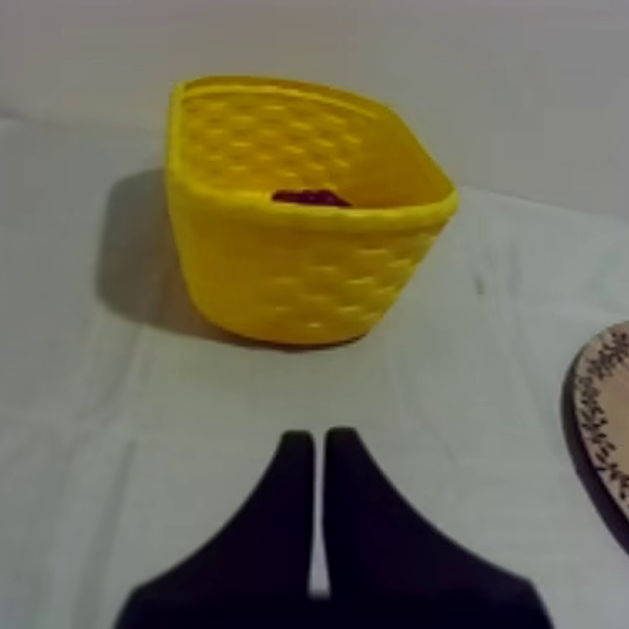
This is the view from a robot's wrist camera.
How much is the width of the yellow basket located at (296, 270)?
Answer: ~6.6 in.
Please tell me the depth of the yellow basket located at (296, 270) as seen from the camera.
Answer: ~15.2 in.
